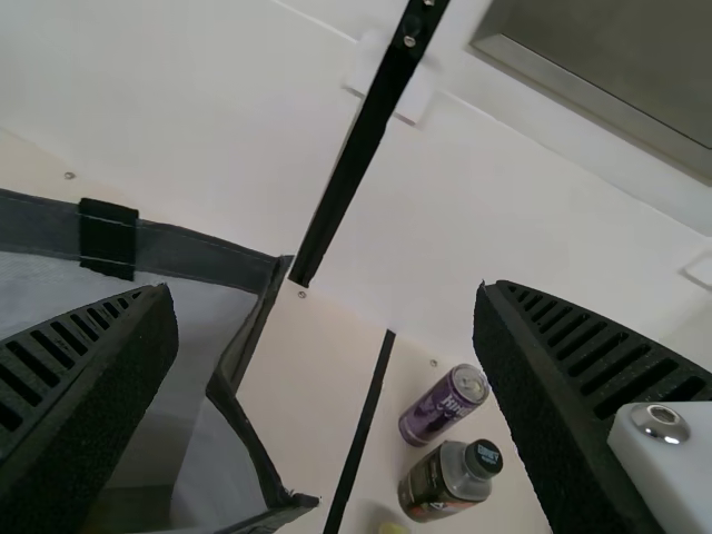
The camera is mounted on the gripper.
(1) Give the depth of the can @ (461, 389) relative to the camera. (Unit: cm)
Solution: The camera is 55.0 centimeters from the can @ (461, 389).
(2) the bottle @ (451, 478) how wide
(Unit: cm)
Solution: Maybe 7.1 centimeters.
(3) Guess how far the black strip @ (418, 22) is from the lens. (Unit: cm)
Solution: Estimated at 43.5 centimeters.
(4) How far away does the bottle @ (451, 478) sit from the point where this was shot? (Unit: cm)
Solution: It's 49.3 centimeters away.
